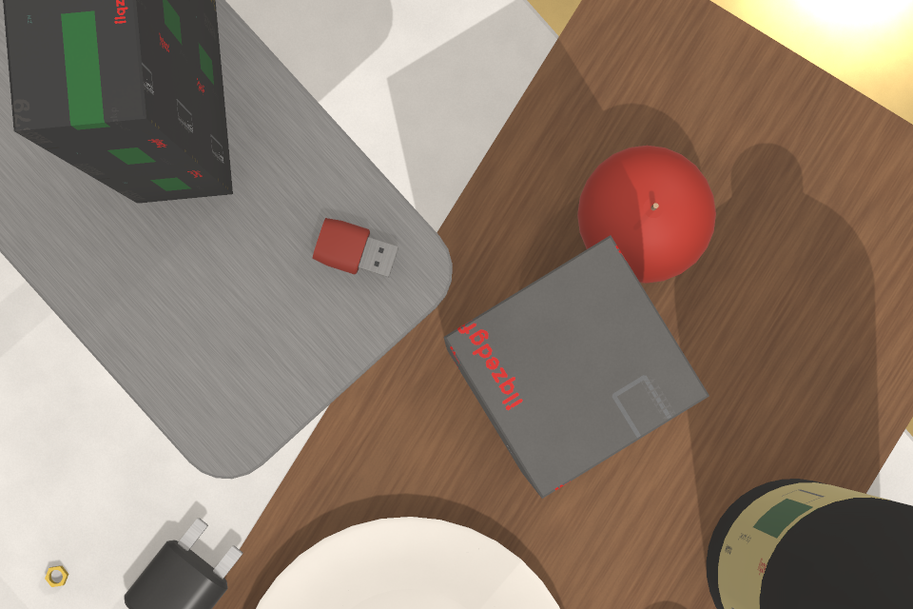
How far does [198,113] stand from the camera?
0.59m

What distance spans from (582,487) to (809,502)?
0.16 meters

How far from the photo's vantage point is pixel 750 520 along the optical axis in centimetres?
80.5

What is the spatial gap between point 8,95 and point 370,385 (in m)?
0.28

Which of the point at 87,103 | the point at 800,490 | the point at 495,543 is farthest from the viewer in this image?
the point at 495,543

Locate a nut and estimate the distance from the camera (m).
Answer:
[49,579], 0.874 m

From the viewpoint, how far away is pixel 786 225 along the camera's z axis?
0.89m

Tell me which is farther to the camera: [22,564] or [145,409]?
[22,564]

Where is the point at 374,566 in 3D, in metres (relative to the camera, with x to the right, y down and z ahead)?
(-0.041, 0.129, 0.867)

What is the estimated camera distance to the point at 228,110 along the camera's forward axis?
66.6cm

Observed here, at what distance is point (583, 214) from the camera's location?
844mm

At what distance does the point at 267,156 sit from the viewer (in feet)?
2.18

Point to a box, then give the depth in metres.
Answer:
(574, 367), 0.672 metres

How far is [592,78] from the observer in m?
0.89

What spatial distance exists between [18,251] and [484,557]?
0.30 meters

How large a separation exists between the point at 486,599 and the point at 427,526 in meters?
0.05

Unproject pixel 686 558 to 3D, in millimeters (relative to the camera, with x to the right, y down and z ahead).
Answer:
(115, 126, 877)

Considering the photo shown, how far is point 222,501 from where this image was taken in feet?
2.88

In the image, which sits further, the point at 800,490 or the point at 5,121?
the point at 800,490
